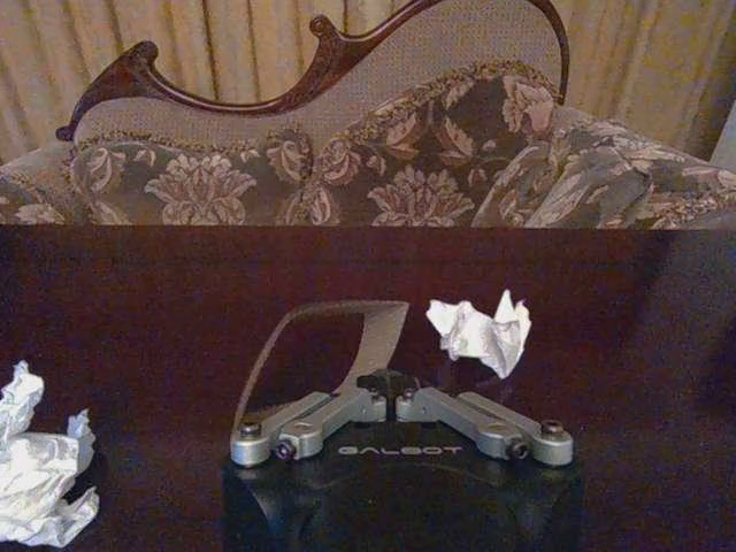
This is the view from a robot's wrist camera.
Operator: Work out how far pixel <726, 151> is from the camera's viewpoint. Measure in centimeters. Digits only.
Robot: 171.3
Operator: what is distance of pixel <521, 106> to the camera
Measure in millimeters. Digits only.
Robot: 1246
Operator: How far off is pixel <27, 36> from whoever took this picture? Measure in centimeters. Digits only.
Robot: 183.6
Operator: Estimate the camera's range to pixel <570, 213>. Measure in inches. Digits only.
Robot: 33.9
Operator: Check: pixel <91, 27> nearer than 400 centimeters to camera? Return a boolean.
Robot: True
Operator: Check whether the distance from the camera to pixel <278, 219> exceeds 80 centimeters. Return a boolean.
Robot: True
